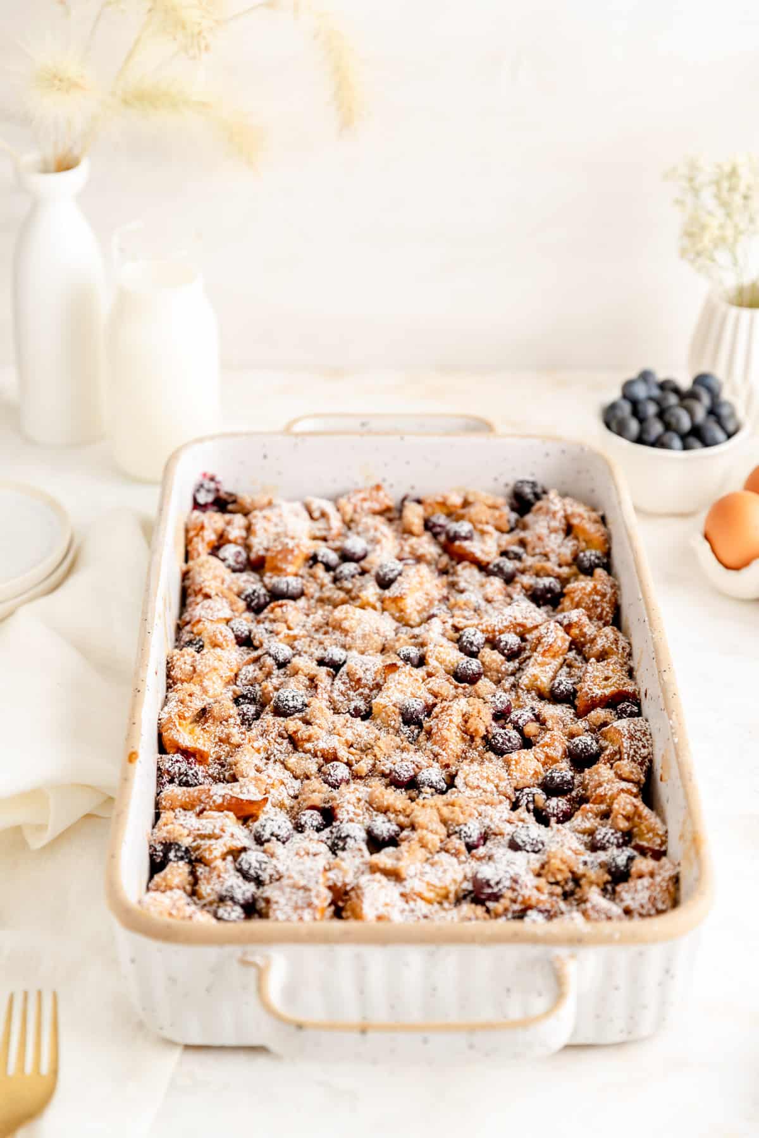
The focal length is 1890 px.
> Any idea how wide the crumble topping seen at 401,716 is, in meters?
0.229 m.
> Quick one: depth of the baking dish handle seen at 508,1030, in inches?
29.3 in.
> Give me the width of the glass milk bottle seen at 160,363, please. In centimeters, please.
6.5 cm.
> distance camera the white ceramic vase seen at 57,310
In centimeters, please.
113.6 cm.
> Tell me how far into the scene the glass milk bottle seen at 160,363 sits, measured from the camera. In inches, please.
43.7 in.
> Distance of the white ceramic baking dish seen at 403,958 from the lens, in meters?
0.750 m.
